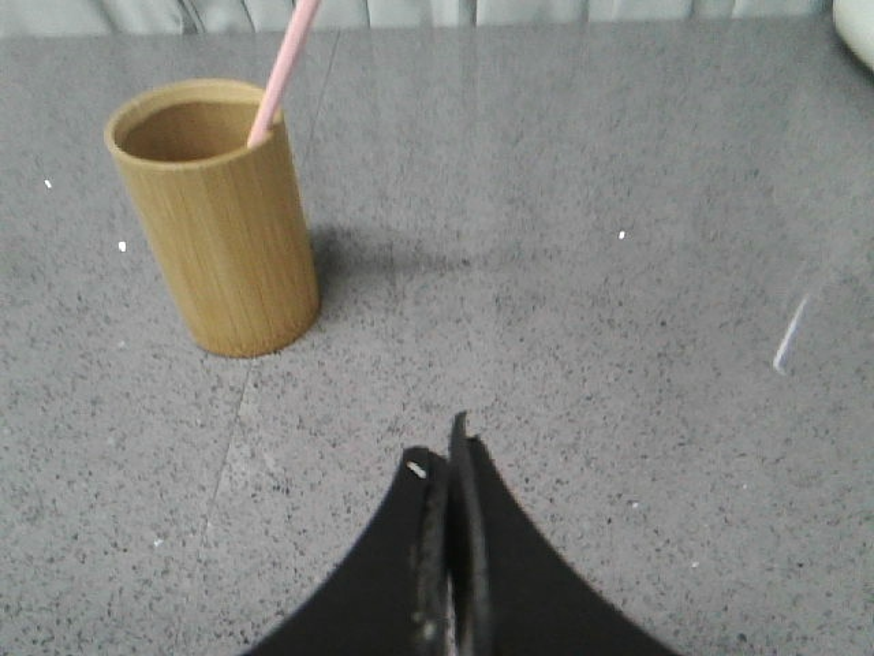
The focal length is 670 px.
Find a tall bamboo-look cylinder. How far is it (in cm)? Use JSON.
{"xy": [217, 217], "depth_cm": 31.2}
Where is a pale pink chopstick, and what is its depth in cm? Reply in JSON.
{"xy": [286, 70], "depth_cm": 28.6}
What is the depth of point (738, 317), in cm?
39.6
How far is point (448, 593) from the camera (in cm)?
10.0
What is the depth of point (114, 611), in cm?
29.1
